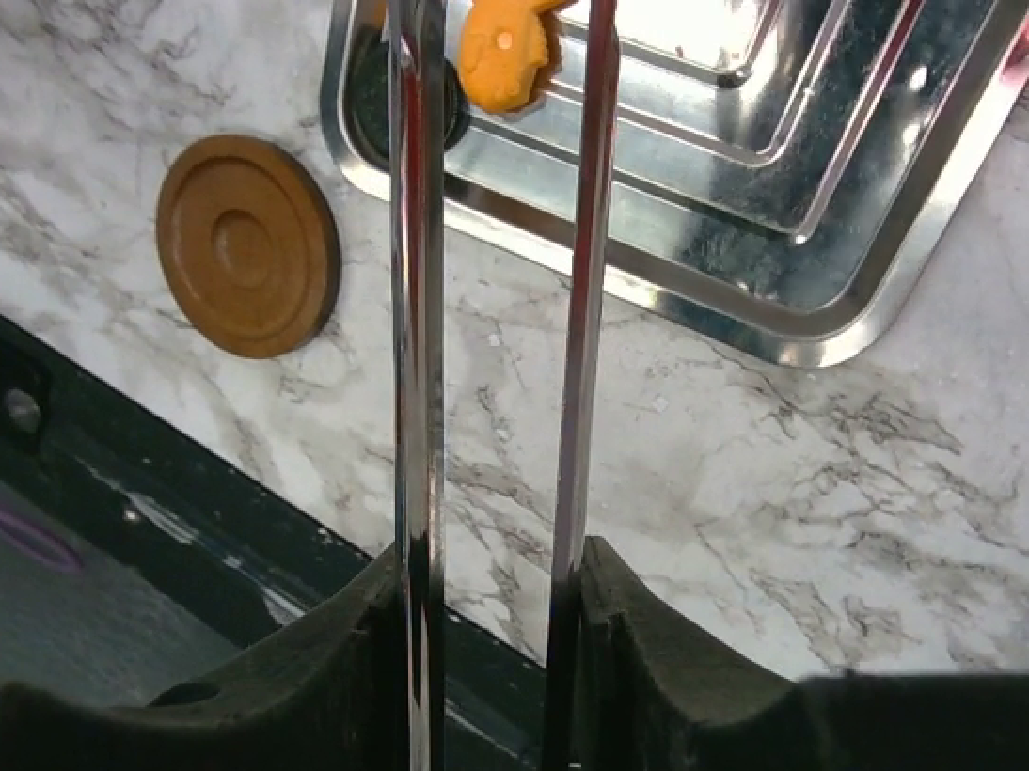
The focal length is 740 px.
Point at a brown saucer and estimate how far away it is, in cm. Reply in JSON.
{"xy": [247, 230], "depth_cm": 37.1}
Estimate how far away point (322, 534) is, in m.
0.431
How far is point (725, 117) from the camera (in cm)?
27.8
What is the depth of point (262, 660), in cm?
8.3
